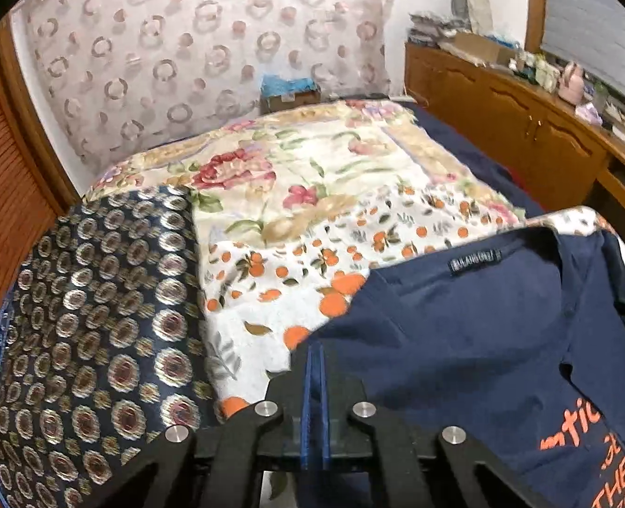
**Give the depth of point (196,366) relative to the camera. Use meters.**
About 0.109 m from the camera.

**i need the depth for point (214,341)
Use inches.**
It's about 7.5 in away.

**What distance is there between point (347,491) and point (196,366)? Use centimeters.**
Estimated: 9.2 cm.

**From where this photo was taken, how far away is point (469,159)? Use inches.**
Estimated at 31.9 in.

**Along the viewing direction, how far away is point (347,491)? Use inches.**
It's 3.9 in away.

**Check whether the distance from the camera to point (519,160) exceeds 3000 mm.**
Nope

